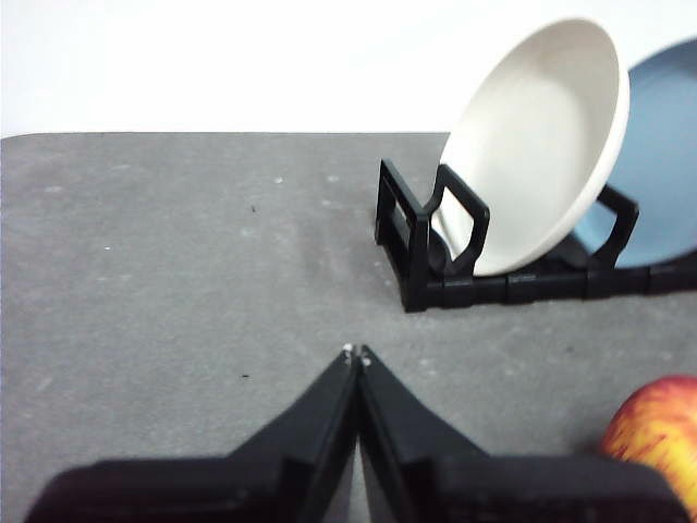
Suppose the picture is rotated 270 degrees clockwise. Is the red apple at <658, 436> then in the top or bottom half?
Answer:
top
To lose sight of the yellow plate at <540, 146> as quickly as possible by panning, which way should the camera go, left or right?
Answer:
left
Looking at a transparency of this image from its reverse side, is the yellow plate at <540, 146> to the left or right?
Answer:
left
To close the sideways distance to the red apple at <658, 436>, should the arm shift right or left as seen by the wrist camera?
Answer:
right
